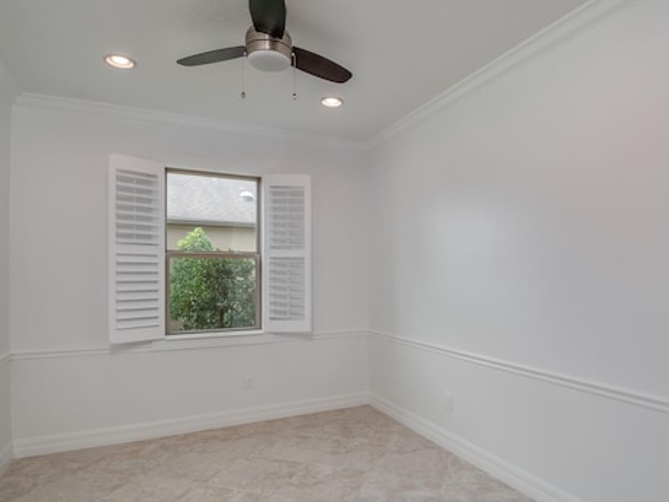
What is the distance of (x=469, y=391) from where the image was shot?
3043 millimetres

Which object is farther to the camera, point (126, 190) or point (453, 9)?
point (126, 190)

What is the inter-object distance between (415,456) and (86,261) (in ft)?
9.79

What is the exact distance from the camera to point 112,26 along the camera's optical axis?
253cm

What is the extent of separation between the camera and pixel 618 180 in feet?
6.73

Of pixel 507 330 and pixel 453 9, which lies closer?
pixel 453 9

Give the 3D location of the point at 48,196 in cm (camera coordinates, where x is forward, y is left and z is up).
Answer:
(356, 218, 41)

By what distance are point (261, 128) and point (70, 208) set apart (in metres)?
1.71

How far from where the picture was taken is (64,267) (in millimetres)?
3574

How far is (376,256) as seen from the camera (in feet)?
14.3

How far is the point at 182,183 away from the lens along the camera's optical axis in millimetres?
4060

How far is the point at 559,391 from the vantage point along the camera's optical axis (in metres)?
2.34

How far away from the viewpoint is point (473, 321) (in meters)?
3.00

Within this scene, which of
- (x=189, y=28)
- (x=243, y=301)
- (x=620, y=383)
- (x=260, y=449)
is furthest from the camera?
(x=243, y=301)

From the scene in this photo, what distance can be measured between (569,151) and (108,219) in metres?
3.39

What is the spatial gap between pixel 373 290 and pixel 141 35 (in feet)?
9.36

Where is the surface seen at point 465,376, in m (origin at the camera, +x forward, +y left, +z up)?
(3.09, -0.96, -0.92)

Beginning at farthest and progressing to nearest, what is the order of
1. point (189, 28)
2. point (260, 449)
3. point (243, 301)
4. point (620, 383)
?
point (243, 301), point (260, 449), point (189, 28), point (620, 383)

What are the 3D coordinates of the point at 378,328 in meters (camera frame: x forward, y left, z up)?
(4.32, -0.45, -0.78)

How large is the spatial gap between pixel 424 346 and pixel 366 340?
1032 mm

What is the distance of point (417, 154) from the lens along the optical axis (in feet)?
12.2

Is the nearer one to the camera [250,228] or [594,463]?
[594,463]

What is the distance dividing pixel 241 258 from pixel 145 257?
844 millimetres
